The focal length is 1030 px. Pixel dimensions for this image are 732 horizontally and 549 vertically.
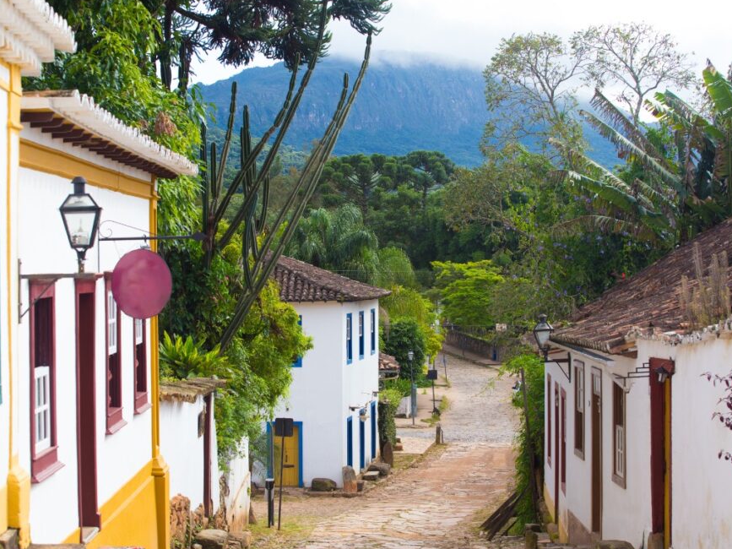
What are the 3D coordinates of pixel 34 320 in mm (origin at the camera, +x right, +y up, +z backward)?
(-2573, -357, -8028)

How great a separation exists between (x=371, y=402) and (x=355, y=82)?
652 inches

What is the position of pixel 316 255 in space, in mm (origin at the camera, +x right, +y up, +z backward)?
(-2124, 810, -44029)

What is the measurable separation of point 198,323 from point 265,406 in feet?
9.72

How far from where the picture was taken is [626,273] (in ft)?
63.8

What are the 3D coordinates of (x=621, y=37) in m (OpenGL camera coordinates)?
(8.10, 7.50, -32.62)

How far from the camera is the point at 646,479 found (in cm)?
1104

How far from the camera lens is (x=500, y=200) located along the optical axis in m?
34.7

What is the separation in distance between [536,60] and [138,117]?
21.0m

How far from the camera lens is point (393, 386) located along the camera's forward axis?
44289 millimetres

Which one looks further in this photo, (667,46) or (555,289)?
(667,46)

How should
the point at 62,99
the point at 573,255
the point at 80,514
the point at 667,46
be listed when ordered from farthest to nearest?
the point at 667,46 → the point at 573,255 → the point at 80,514 → the point at 62,99

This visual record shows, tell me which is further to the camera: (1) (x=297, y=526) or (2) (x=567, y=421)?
(1) (x=297, y=526)

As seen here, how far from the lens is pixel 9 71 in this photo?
6.89 metres

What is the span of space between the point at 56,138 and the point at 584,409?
9.36 m

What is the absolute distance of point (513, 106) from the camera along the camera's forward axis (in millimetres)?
34682

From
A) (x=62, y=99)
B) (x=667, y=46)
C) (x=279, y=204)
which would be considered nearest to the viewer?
(x=62, y=99)

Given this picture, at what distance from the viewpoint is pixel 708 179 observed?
18142 mm

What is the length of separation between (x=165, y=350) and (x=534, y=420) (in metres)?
8.28

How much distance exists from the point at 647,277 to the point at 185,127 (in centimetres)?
796

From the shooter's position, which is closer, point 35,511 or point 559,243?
point 35,511

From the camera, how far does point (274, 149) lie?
57.4 ft

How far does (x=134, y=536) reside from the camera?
36.7 feet
